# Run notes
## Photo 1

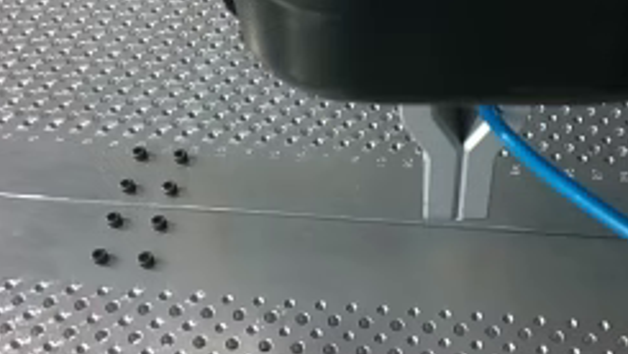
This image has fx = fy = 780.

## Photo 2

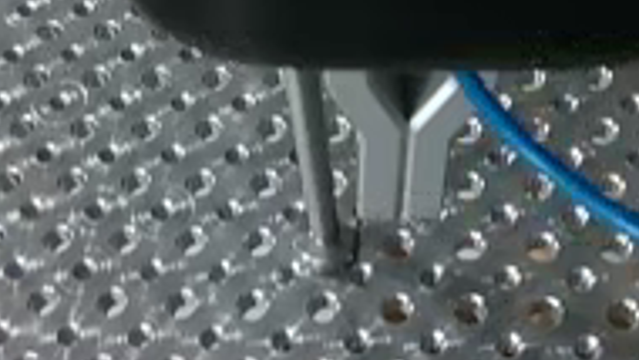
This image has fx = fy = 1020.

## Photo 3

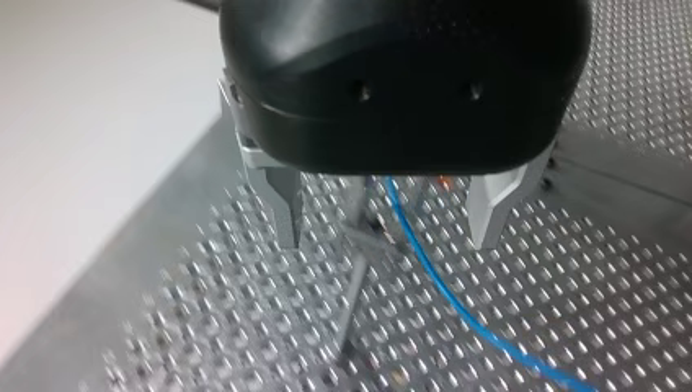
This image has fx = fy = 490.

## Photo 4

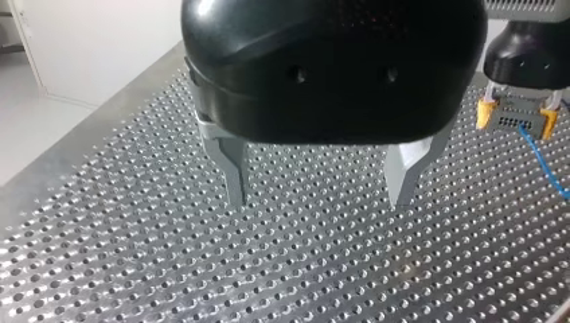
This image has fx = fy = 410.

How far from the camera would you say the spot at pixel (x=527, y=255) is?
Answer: 0.432 m
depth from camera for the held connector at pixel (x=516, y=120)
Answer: 0.374 m
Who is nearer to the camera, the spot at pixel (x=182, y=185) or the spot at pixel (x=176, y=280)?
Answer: the spot at pixel (x=176, y=280)
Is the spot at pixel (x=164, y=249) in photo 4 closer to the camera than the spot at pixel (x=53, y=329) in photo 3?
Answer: no
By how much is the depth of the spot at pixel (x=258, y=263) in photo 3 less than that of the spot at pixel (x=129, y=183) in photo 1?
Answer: 0.229 m
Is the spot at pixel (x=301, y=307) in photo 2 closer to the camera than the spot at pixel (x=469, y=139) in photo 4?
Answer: yes
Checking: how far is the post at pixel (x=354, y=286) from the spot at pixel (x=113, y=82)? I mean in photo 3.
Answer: 0.363 m
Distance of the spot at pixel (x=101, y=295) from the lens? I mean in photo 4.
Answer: 0.357 m
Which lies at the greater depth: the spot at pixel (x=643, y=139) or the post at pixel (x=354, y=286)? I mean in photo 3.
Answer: the spot at pixel (x=643, y=139)
